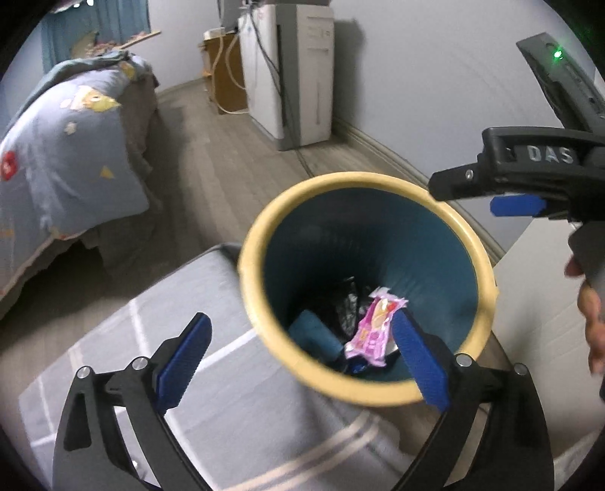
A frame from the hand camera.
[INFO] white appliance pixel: (295, 71)
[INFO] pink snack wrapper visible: yes
